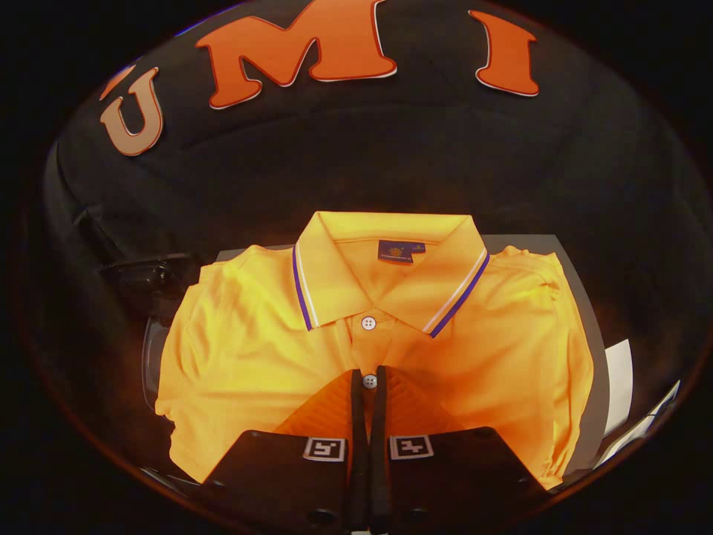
nearest to cam (the surface at (x=339, y=302)|the surface at (x=481, y=137)):
the surface at (x=339, y=302)
the surface at (x=278, y=374) observed depth:
16 centimeters
the surface at (x=446, y=114) distance to camera:
35 centimeters
depth reading for the surface at (x=489, y=433):
6 centimeters
the surface at (x=411, y=164)-to-surface at (x=251, y=205) depth gap:
10 centimeters
point-to-point distance the surface at (x=481, y=137)–the surface at (x=339, y=302):
48 centimeters
